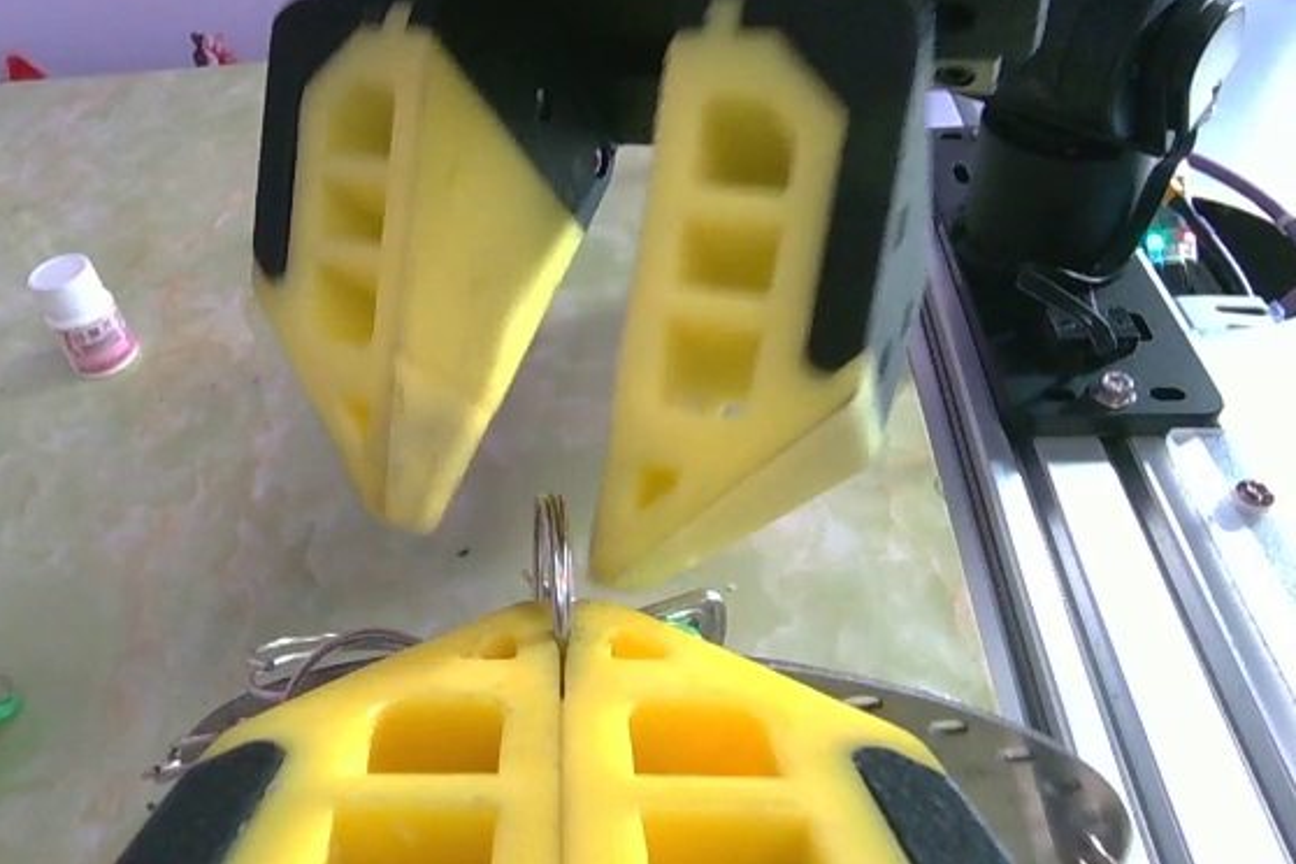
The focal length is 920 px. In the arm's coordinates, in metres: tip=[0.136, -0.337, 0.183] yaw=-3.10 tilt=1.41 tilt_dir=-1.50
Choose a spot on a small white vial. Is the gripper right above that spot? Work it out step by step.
Small white vial: at (84, 314)
Spot straight below the gripper: below the picture
Gap right in the picture ≈ -0.228 m
Gap up in the picture ≈ 0.243 m
Picture right, in the arm's axes = (cos(yaw), sin(yaw)) = (cos(-3.10), sin(-3.10)) = (-0.999, -0.042)
Picture up, in the arm's axes = (-sin(yaw), cos(yaw)) = (0.042, -0.999)
Move = gap right * picture right + gap up * picture up = -0.228 * (-0.999, -0.042) + 0.243 * (0.042, -0.999) = (0.238, -0.233) m
Target = tip + move = (0.136, -0.337) + (0.238, -0.233) = (0.374, -0.570) m
Distance to move = sqrt(0.238^2 + (-0.233)^2) = 0.333 m
Lined up (within 0.02 m)? 0.333 >= 0.02, so no
